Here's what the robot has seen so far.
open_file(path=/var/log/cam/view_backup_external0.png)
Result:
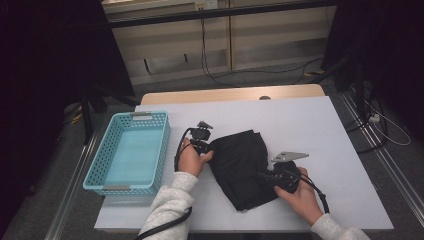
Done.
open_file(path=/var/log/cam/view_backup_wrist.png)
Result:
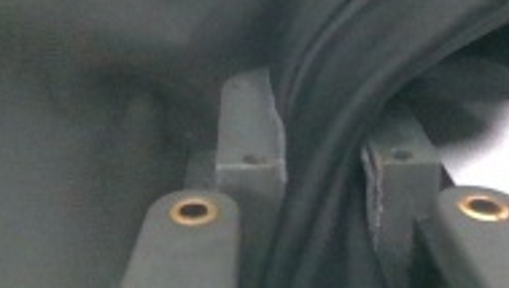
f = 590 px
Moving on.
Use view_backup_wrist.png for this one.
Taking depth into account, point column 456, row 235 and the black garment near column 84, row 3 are 126 mm apart.
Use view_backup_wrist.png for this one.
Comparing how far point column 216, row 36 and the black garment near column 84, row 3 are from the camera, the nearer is point column 216, row 36.
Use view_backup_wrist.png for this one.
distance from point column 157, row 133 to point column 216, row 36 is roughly 31 mm
